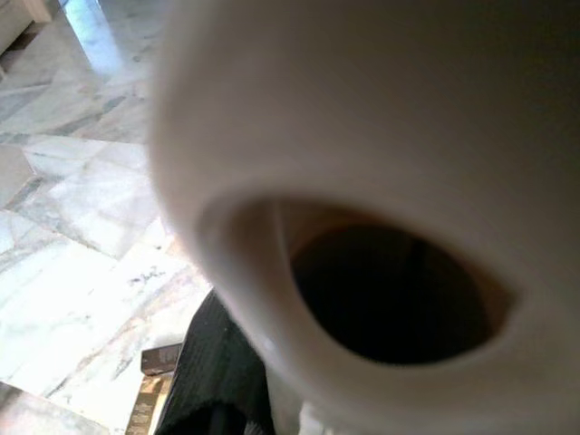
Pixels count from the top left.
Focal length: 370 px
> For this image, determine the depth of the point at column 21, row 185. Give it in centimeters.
115.9 cm
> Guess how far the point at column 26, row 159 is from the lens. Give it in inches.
48.8 in
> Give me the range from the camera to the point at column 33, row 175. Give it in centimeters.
118.5 cm
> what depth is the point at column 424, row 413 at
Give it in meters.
0.070 m
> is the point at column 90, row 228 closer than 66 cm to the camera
no
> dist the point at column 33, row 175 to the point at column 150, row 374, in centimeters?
84.3 cm
